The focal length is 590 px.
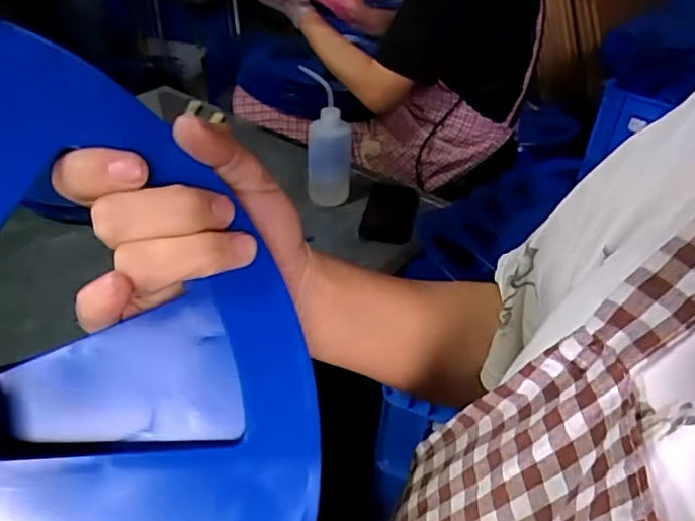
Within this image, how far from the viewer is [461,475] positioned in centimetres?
24.5

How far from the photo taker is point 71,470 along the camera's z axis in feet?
0.661

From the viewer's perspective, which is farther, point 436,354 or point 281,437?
point 436,354

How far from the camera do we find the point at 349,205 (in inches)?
41.82

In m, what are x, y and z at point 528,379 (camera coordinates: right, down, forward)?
(0.073, 0.048, 0.235)

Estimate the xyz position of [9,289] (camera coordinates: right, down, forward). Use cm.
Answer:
(-43.8, 3.9, 77.6)

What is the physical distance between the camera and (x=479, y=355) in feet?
1.180

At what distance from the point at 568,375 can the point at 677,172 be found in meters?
0.089

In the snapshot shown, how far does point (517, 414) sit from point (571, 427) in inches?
1.28

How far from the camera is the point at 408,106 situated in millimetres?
1198

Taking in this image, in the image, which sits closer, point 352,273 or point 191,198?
point 191,198

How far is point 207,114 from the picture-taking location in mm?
1402

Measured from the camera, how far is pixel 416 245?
3.192 feet

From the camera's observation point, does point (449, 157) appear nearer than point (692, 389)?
No

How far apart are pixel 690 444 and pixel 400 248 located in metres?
0.797

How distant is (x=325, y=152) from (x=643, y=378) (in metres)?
0.808

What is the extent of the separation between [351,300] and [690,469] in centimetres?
18.4

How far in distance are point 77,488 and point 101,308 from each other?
6.3 centimetres

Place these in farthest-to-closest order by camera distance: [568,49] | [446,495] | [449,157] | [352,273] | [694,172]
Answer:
1. [568,49]
2. [449,157]
3. [352,273]
4. [446,495]
5. [694,172]

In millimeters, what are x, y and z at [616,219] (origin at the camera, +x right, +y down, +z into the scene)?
(115, -17, 255)

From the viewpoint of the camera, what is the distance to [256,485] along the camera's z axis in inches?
8.62

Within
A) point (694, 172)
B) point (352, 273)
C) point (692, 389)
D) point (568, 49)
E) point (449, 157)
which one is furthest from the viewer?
point (568, 49)

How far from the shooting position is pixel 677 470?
17.8 cm
